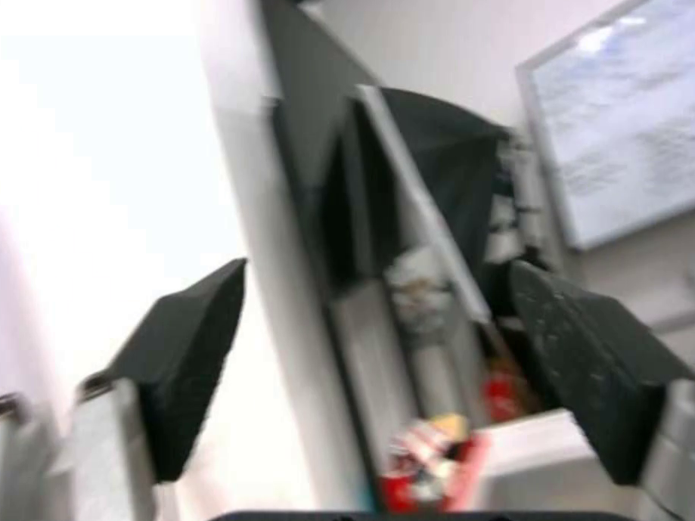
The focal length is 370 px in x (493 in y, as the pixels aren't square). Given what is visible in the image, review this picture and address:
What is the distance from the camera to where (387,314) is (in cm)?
121.3

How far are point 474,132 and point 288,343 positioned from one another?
30.73 inches

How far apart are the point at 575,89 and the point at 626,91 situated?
232 millimetres

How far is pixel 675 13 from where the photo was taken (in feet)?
5.97

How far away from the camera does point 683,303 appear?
198.4 cm

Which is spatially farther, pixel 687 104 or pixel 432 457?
pixel 687 104

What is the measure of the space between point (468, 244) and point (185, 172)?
2.635ft

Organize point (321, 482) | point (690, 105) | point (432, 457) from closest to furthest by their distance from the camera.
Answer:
point (321, 482) → point (432, 457) → point (690, 105)

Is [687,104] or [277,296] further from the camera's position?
[687,104]

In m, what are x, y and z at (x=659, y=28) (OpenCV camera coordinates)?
(1.572, -0.880, 1.851)

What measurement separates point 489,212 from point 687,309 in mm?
1635

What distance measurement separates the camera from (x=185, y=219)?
2.810 feet

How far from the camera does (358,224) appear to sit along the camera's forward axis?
0.90m

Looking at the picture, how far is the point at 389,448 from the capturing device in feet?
3.44

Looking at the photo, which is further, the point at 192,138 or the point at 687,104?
the point at 687,104

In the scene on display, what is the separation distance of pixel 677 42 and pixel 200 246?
7.687ft

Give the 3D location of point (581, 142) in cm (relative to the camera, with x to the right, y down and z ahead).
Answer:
(130.6, -49.2, 203.9)

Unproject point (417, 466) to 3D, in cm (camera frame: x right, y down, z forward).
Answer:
(21.3, 47.2, 111.8)

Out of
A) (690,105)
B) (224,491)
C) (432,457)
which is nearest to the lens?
(224,491)

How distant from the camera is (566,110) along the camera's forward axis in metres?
2.06

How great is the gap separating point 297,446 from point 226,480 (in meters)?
0.30

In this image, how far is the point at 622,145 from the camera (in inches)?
77.03

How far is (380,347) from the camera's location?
3.639 ft
